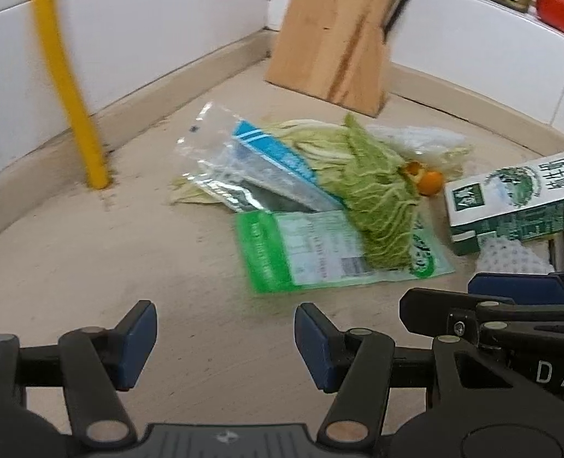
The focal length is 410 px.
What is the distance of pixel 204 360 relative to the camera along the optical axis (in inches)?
9.33

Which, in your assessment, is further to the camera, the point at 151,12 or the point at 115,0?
the point at 151,12

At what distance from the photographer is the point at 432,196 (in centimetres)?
37.9

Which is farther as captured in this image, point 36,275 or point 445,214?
point 445,214

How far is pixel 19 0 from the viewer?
8.74 inches

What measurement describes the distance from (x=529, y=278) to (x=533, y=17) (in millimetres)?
465

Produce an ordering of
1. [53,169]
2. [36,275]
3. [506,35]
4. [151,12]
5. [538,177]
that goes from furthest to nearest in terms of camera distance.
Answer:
[506,35], [151,12], [53,169], [538,177], [36,275]

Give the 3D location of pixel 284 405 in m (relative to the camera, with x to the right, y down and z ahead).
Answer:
(0.004, 0.103, 0.222)

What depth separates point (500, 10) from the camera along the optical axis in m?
0.416

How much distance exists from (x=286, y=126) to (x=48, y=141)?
0.211 m

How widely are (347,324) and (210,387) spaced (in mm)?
99

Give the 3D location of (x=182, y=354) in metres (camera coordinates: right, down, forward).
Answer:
(-0.059, 0.078, 0.237)

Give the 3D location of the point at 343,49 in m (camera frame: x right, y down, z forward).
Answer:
(0.078, -0.209, 0.445)

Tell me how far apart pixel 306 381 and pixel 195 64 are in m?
0.380

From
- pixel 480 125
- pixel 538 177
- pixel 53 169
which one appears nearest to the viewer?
pixel 538 177

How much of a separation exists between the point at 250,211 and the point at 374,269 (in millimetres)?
103

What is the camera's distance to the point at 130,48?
1.166ft

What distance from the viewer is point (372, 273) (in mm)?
292

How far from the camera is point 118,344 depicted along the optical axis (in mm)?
100

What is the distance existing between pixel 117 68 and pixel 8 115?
127 mm

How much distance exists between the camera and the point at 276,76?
20.02 inches

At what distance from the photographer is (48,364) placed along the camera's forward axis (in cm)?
8.0
